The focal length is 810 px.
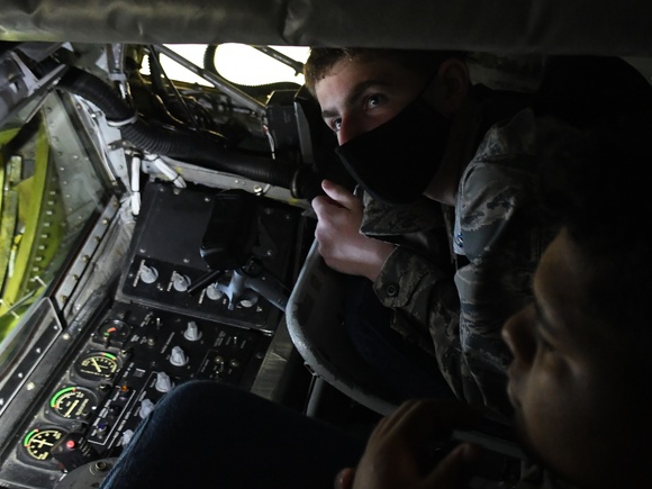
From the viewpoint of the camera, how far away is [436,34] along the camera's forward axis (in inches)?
50.7

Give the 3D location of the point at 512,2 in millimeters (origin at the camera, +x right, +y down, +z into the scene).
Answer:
(288, -373, 1249)

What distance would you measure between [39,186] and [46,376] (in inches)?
28.5

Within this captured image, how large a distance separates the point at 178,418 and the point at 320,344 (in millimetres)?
781

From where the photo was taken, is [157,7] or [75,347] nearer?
[157,7]

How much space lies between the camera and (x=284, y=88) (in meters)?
3.24

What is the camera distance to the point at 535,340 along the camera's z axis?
996 mm

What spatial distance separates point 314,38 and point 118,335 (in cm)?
212

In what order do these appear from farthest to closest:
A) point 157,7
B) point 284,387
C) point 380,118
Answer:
point 284,387 > point 380,118 > point 157,7

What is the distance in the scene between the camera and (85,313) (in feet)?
10.8

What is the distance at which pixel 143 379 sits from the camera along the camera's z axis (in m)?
3.03

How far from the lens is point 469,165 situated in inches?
71.9

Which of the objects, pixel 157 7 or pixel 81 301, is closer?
pixel 157 7

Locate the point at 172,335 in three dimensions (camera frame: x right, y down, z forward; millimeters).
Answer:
(-585, 350, 3156)

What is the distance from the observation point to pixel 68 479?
2.27 m

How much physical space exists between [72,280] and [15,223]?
0.31 meters

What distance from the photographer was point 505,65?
2.33 metres

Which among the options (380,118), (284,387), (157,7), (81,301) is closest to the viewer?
(157,7)

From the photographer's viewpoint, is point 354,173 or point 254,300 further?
point 254,300

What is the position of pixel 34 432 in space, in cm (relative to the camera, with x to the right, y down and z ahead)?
(-102, 66, 292)

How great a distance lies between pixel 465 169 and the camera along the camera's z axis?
1878 mm

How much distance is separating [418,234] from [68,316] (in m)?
1.63

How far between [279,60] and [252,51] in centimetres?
21
